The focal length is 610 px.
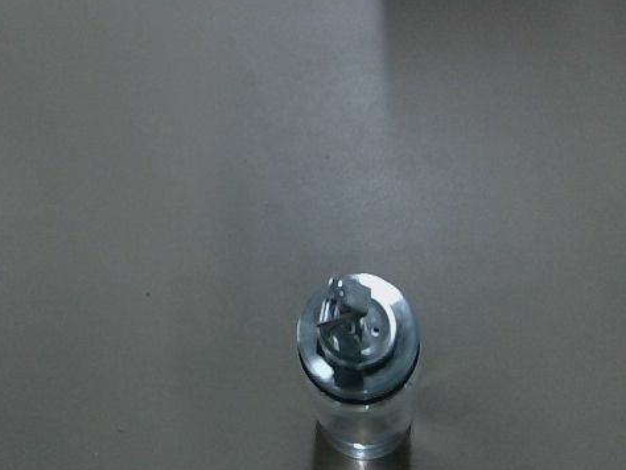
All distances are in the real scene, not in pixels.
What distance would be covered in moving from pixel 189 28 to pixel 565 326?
402 millimetres

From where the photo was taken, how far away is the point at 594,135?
47.0cm

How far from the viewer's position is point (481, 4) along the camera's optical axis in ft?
1.757

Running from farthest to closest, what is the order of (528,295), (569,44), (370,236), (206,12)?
(206,12)
(569,44)
(370,236)
(528,295)

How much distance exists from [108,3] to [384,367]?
1.554 ft

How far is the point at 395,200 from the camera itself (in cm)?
46.0

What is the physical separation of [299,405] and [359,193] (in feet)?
0.535

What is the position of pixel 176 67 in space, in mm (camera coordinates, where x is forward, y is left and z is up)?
(534, 121, 148)

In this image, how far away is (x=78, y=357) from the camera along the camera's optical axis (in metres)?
0.427

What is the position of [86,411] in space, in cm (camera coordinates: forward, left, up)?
(41.0, 15.2, -11.8)

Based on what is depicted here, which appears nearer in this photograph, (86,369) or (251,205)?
(86,369)

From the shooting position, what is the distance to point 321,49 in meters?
0.529

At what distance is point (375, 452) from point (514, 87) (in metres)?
0.306

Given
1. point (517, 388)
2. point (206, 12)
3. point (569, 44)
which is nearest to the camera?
point (517, 388)

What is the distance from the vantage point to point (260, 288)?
438 mm

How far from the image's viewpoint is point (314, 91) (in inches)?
20.08

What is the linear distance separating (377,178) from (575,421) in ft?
0.698

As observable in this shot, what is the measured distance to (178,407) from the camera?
0.407m

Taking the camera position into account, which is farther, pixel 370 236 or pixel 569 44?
pixel 569 44

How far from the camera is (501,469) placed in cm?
37.6

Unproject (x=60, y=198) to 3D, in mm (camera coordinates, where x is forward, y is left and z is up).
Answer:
(485, 203, 29)

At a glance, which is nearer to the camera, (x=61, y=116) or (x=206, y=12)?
(x=61, y=116)

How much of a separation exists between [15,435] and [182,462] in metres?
0.118
